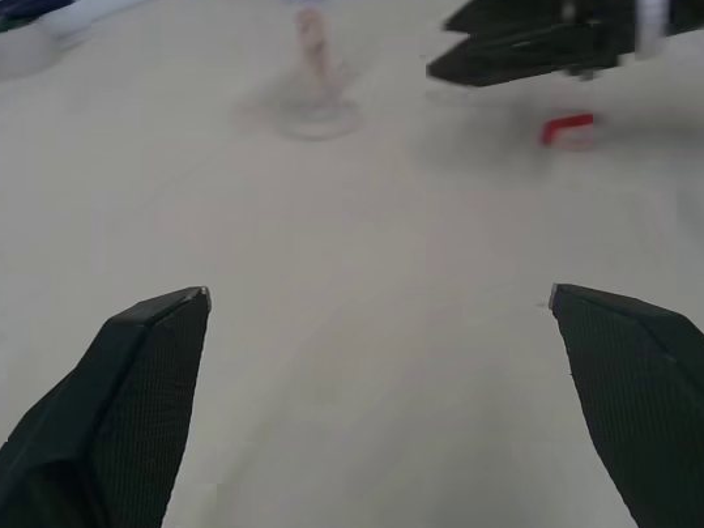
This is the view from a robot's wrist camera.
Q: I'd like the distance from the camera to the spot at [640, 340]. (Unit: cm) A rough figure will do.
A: 7 cm.
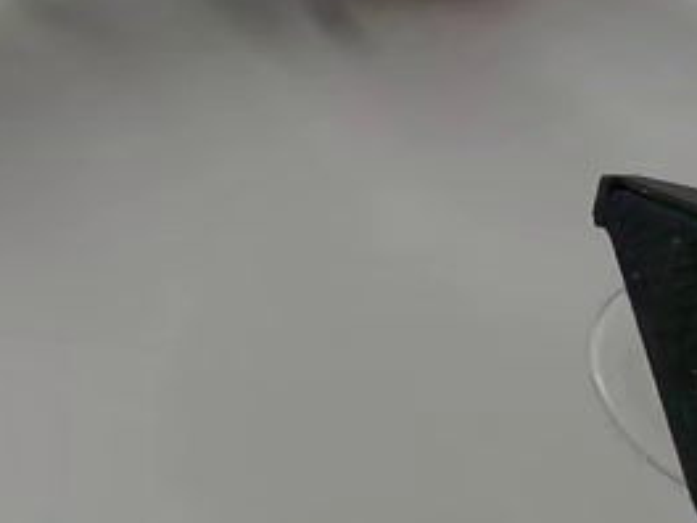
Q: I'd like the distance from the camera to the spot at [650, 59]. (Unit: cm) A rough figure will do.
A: 35 cm.
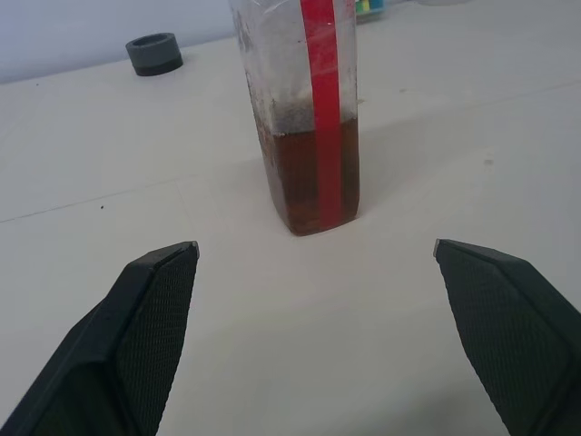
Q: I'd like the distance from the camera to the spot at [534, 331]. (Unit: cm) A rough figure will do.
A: 6 cm.
